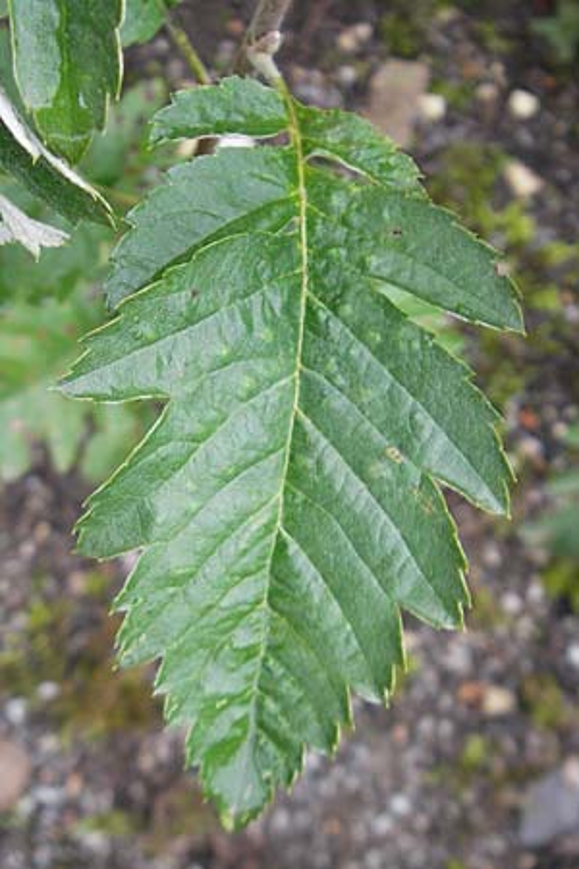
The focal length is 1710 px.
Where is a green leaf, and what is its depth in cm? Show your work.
Location: (290, 433)
Opposite edges: (244, 821), (302, 109)
Apparent size = sqrt((302 - 244)^2 + (821 - 109)^2) = 714 px
Physical size: about 9.1 cm
Depth = focal length * physical size / apparent size = 1710 * 9.1 / 714 = 21.8 cm
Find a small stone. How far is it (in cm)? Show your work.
Location: (396, 97)
Opposite edges: (390, 136), (404, 60)
Apparent size = sqrt((404 - 390)^2 + (136 - 60)^2) = 77 px
Physical size: about 1.7 cm
Depth = focal length * physical size / apparent size = 1710 * 1.7 / 77 = 37.8 cm
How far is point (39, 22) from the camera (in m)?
0.20
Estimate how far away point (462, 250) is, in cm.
21.9
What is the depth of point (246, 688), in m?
0.22
